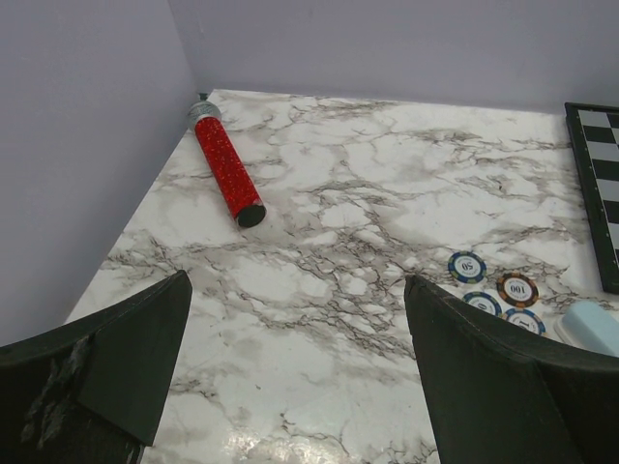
Tell me by how much the spot at pixel column 477, row 142 is farther from the camera than the spot at pixel column 259, row 327. Answer in cm. Answer in a sentence.
The spot at pixel column 477, row 142 is farther from the camera than the spot at pixel column 259, row 327 by 15.5 centimetres.
I'm trying to figure out how much farther back the spot at pixel column 344, row 60 is than the spot at pixel column 18, row 215. Any idea, in cm? Answer in a sentence.
The spot at pixel column 344, row 60 is more remote from the camera than the spot at pixel column 18, row 215 by 21.3 centimetres.
Looking at this photo, what's the depth of the spot at pixel column 44, row 246, in cm? Answer in a sentence.
Seen from the camera, the spot at pixel column 44, row 246 lies at a depth of 39.7 centimetres.
